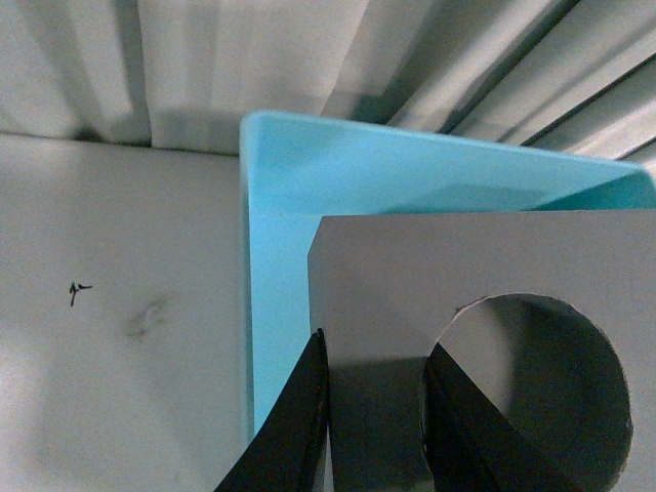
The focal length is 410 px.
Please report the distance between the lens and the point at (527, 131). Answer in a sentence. The camera is separated from the point at (527, 131) by 30.9 cm.
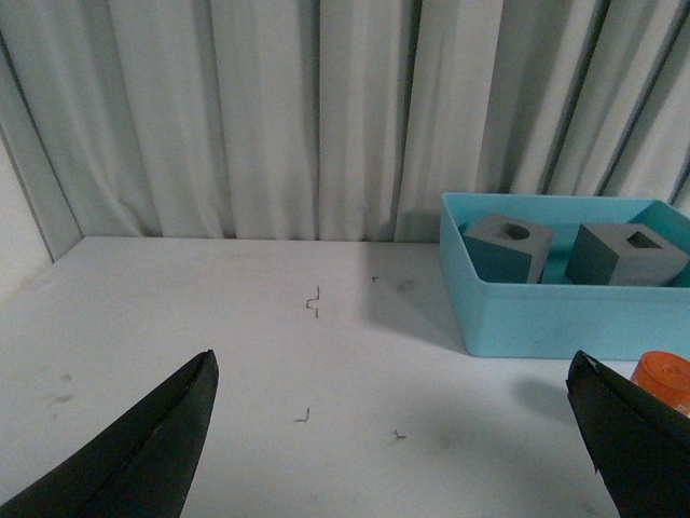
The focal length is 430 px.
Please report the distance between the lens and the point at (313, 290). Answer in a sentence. The camera is separated from the point at (313, 290) by 58.0 cm.
